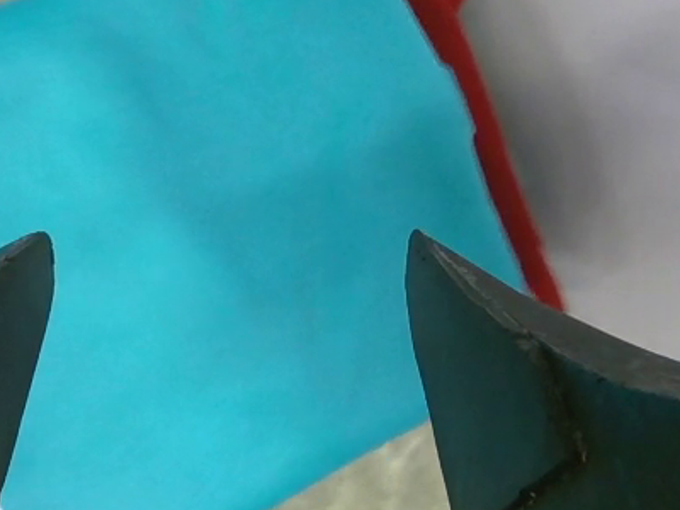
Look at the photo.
[request] Is the gripper's aim off the teal cloth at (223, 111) by no more than 3 centimetres?
[A] Yes [B] No
[reply] [B] No
[request] How far ahead of your fingertips is the teal cloth, counting only the way the gripper faces?
[A] 19.7 centimetres [B] 9.1 centimetres
[reply] [B] 9.1 centimetres
